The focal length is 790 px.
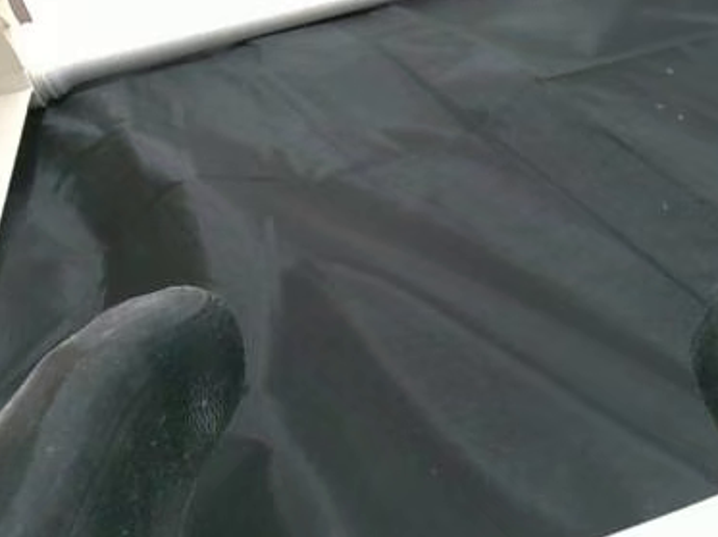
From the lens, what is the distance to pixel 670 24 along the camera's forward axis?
420 mm

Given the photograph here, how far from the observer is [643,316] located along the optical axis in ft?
0.698

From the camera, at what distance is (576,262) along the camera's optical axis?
24.2 cm

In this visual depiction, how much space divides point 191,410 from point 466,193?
220 millimetres

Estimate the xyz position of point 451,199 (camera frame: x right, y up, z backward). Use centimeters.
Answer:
(3.4, 2.5, -29.1)

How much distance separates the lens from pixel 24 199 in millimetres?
357

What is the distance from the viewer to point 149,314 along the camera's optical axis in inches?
3.32

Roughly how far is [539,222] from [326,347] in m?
0.090

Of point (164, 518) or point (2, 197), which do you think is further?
point (2, 197)

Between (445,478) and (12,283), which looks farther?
(12,283)

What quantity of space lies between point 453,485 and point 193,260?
0.478 ft

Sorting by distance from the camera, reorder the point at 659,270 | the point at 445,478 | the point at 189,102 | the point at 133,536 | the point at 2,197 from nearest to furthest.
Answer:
the point at 133,536
the point at 445,478
the point at 659,270
the point at 2,197
the point at 189,102

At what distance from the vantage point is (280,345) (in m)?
0.230

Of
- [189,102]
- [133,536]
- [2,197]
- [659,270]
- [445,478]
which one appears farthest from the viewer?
[189,102]

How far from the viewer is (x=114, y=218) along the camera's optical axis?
1.074ft

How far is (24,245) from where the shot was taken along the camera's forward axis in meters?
0.318

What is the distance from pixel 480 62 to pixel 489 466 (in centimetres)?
28.3

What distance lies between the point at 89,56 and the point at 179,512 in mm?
428

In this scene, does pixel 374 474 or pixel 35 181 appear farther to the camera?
pixel 35 181

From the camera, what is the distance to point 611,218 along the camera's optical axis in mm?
261

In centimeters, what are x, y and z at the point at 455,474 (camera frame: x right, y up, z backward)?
(2.2, -4.7, -17.6)

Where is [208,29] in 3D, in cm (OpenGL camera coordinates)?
(-9.0, 14.3, -48.1)
